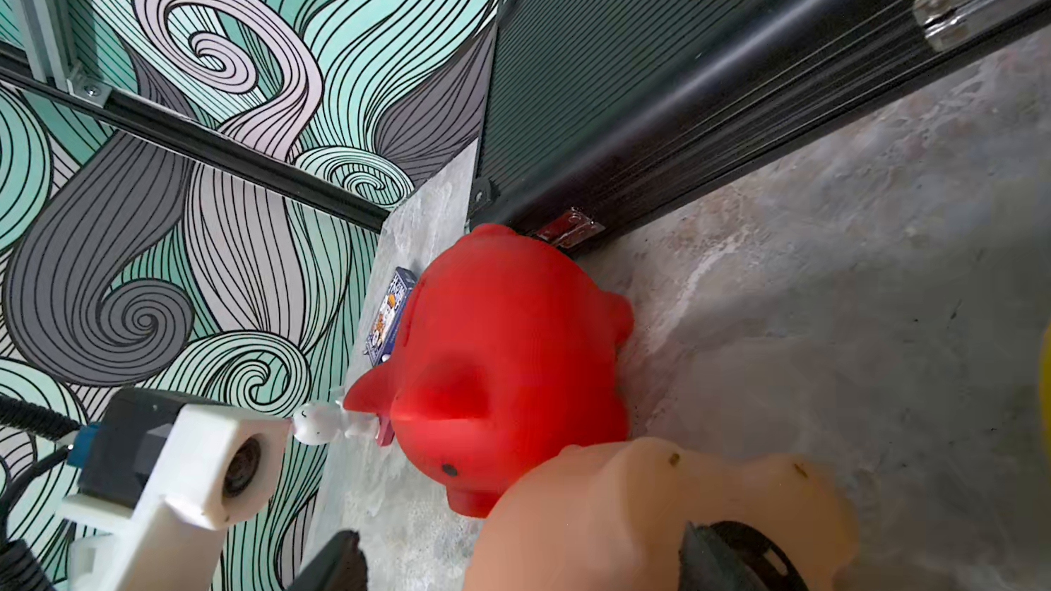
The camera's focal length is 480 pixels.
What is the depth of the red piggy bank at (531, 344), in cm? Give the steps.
Real span ≈ 10.3 cm
Edges: (435, 479), (584, 272)
Span in the image = √((584 − 435)² + (479 − 272)²) = 255 px
Depth = focal length × real span ÷ span in the image = 480 × 10.3 ÷ 255 = 19.4 cm
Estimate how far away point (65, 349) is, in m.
0.520
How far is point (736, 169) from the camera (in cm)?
20.2
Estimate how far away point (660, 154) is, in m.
0.198
